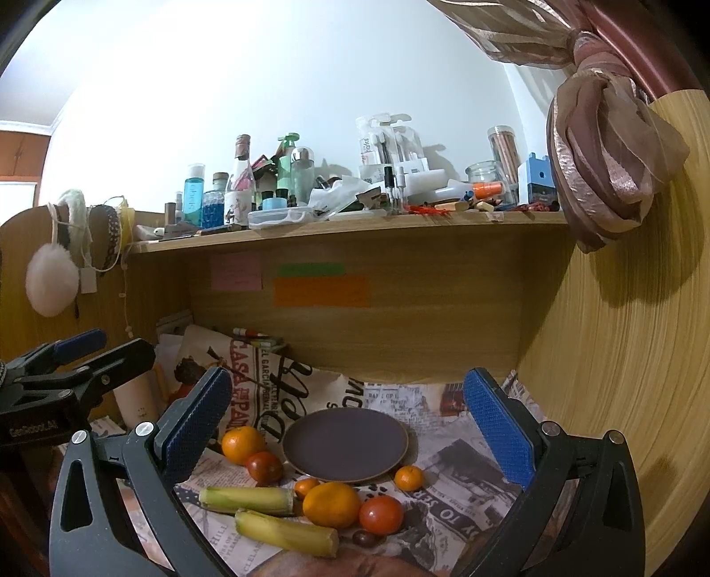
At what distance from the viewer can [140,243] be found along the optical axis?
39.8cm

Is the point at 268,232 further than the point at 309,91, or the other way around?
the point at 309,91

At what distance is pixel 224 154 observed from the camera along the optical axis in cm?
58.1

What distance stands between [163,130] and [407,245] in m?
0.834

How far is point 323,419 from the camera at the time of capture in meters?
0.451

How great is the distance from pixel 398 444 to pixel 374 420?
8.4cm

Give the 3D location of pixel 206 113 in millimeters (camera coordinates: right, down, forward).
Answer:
(-401, -512, 576)

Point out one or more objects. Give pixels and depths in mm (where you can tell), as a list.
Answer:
- wooden panel [621, 355]
- empty dark round plate [345, 444]: 390 mm
- tied curtain [613, 147]

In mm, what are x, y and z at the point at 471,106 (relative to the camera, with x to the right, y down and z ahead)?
(272, -410, 451)

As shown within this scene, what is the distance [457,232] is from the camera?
0.360m

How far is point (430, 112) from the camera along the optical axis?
0.474 m

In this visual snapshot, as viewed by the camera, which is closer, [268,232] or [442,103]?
[268,232]

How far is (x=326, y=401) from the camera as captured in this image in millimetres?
519

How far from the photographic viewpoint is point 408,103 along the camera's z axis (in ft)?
1.574

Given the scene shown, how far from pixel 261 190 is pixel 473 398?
1.793 ft

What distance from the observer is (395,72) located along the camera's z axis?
0.471 meters

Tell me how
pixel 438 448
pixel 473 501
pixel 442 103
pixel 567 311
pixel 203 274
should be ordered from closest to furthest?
pixel 473 501, pixel 567 311, pixel 438 448, pixel 442 103, pixel 203 274

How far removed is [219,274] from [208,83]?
601 mm
